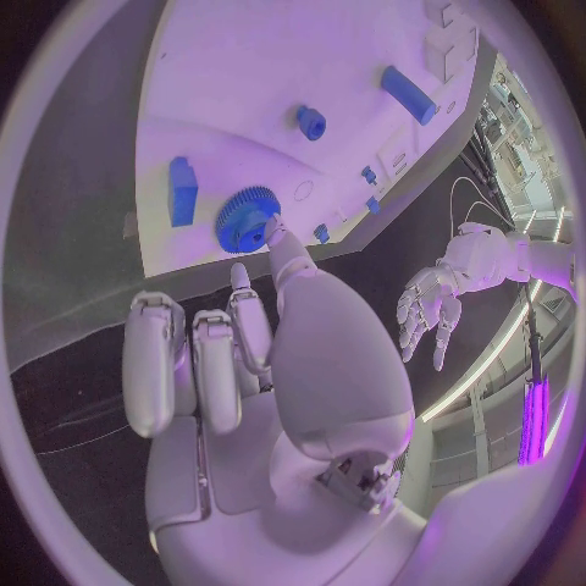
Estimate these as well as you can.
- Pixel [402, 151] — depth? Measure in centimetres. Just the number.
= 16.7
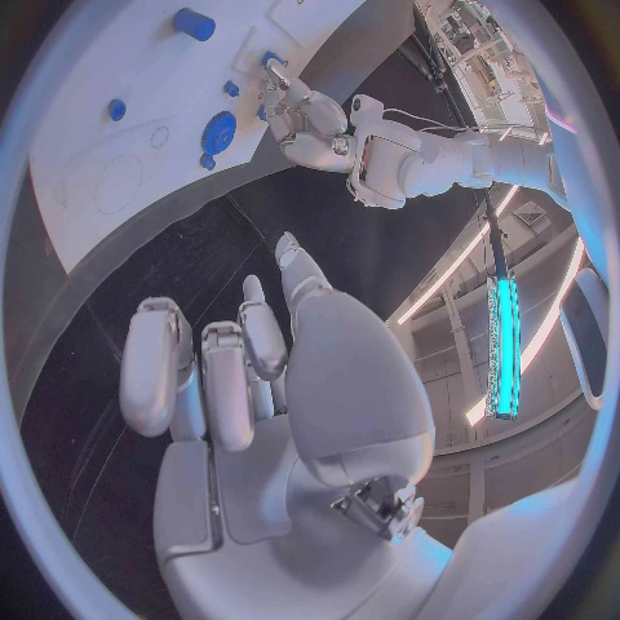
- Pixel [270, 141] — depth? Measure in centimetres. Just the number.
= 36.1
